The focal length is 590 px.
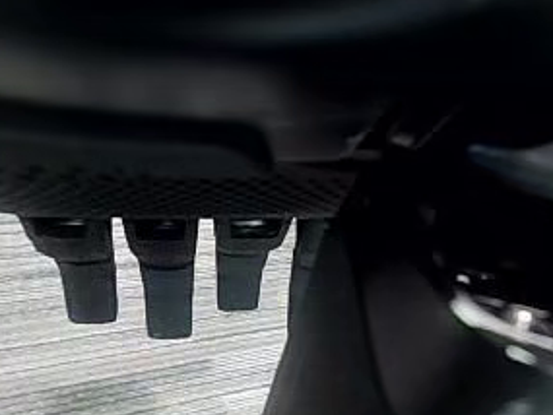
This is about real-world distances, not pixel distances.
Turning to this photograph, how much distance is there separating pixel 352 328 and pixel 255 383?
1.867 ft

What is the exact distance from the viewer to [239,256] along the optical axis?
136 millimetres

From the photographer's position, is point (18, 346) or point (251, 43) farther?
point (18, 346)

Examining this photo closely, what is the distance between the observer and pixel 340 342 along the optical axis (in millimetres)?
63

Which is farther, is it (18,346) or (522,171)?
(18,346)

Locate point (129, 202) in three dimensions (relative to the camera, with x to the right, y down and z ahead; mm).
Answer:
(-22, -1, 85)

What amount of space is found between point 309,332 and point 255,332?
1.854ft

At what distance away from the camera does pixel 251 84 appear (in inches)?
2.22

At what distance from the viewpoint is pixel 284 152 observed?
6.4 centimetres

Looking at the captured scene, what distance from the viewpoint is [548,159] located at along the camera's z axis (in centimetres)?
6.2

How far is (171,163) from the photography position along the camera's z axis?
67 millimetres

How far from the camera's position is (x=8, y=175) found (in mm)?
72

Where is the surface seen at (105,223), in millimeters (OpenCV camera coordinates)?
(-36, 4, 123)

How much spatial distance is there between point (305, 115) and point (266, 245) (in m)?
0.067

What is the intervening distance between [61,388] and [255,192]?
53.5cm

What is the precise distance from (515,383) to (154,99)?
0.137 feet

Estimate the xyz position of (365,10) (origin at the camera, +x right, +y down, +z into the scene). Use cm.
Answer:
(0.7, -1.6, 5.2)

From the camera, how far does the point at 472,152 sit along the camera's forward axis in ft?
0.206

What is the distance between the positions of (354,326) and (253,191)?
0.94 inches

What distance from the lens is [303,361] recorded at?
0.229 feet
